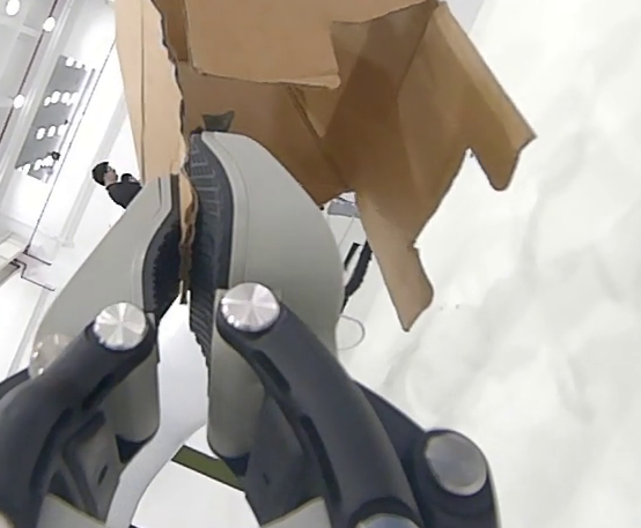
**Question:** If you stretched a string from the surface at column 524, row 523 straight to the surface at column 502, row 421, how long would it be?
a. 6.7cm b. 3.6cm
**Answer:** a.

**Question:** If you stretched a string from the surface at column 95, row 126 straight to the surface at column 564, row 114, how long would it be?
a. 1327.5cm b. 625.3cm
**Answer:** b.

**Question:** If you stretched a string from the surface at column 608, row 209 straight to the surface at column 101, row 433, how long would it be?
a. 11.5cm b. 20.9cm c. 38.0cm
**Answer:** c.

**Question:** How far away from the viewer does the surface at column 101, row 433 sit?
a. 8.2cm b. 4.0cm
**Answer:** a.

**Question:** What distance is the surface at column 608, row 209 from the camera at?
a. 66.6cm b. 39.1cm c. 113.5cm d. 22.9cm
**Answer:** b.

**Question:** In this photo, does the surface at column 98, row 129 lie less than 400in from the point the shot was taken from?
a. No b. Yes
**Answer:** b.

